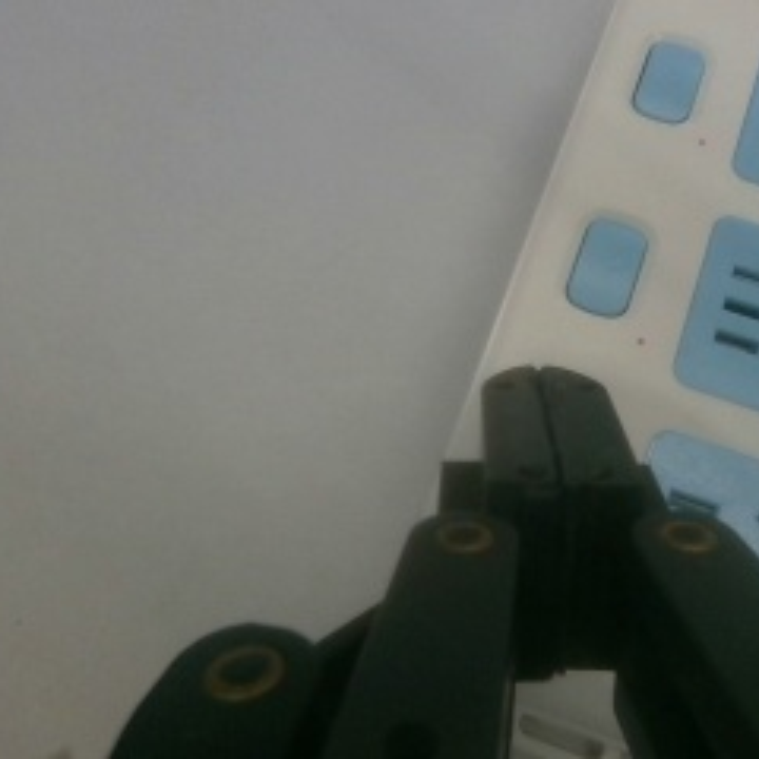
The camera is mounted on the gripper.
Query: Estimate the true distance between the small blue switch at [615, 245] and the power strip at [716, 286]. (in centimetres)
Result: Roughly 2 cm.
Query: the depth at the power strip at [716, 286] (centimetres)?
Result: Around 12 cm.
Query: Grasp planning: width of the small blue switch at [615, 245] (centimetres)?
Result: 1 cm, roughly.
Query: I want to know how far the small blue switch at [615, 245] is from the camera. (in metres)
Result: Its depth is about 0.12 m.
